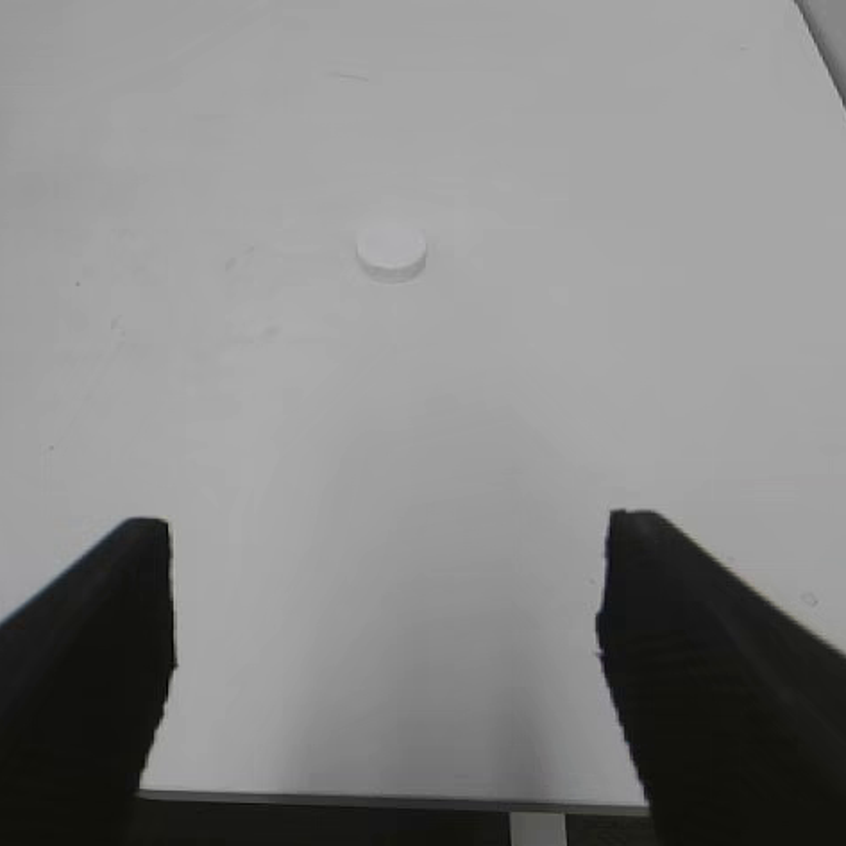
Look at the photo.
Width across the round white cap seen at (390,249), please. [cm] Approx. 3.7 centimeters.
